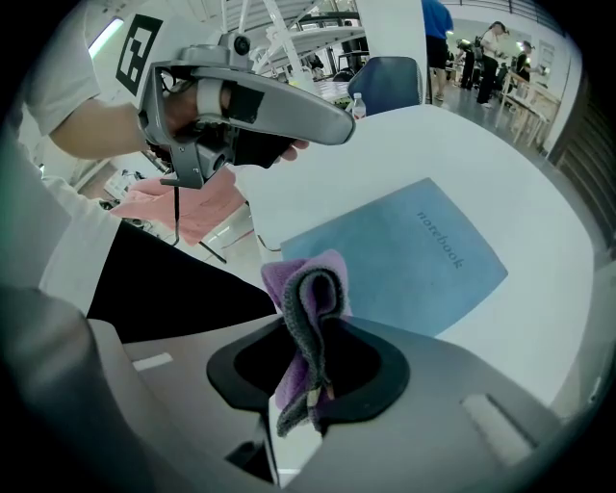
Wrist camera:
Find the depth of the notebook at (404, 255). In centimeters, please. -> 12.6
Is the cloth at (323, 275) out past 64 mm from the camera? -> yes
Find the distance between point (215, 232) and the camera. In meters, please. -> 1.317
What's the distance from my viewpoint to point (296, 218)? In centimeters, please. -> 19.2
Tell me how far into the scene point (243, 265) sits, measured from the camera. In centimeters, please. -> 105.1
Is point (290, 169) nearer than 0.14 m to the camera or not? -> no
